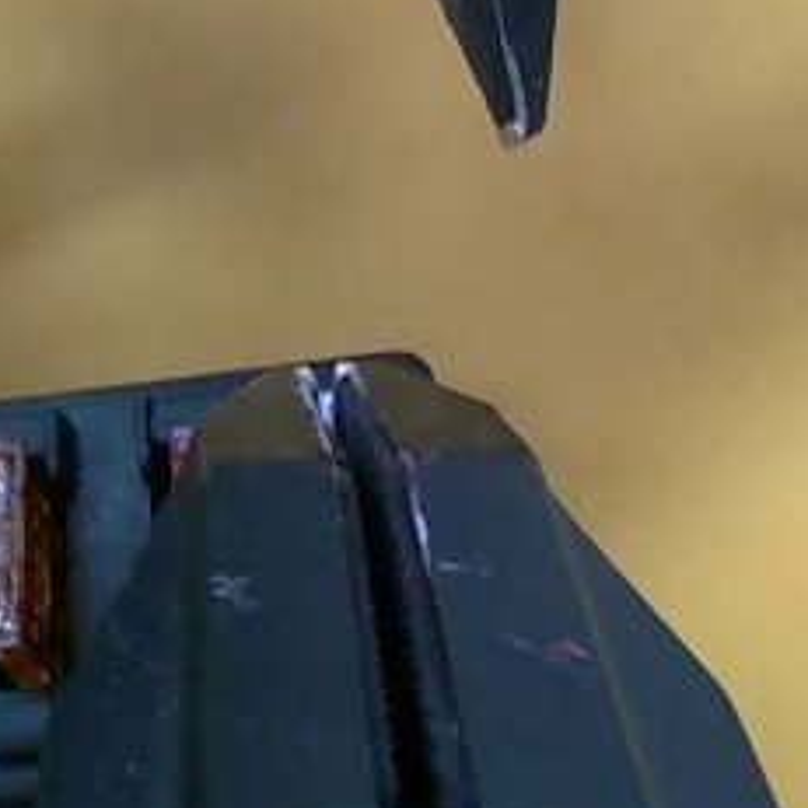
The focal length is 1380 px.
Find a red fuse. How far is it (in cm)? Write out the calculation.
Pixel: (8, 515)
Endpoints: (8, 438), (8, 673)
Apparent size = 673 - 438 = 235 px
Actual size ≈ 2.0 cm
Depth = focal length × actual size / apparent size = 1380 × 2.0 / 235 = 11.7 cm
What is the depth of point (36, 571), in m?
0.12
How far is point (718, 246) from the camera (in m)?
0.15
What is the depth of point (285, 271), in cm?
15.7
